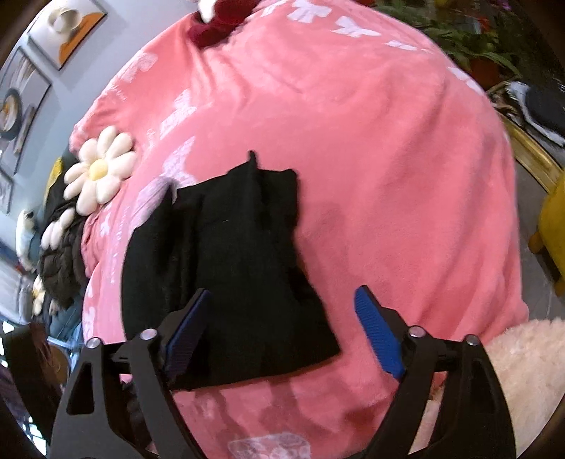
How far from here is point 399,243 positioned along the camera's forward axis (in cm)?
17.2

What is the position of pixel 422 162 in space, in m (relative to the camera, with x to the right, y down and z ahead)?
(0.147, -0.072, 0.187)

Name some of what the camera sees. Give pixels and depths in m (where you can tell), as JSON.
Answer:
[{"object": "fluffy beige rug", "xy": [529, 371]}, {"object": "pink blanket", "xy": [387, 176], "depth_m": 0.202}]

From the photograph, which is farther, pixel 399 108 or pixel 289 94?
pixel 289 94

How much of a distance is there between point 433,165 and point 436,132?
4.9 cm

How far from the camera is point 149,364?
0.053m

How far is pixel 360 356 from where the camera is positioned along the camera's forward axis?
0.478 ft

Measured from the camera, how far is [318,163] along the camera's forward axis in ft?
0.831

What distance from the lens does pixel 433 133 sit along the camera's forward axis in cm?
18.8

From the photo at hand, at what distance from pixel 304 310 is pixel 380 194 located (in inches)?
5.16

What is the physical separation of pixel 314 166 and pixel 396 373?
0.767 ft

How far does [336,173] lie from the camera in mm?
235

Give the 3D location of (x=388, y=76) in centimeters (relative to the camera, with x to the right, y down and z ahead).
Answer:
(15.9, -23.0, 23.5)

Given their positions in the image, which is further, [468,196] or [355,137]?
[355,137]

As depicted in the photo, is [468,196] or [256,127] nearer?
[468,196]

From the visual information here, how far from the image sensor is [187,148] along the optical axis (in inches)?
17.86

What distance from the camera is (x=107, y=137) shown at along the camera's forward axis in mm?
824

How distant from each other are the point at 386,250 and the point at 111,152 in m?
1.281
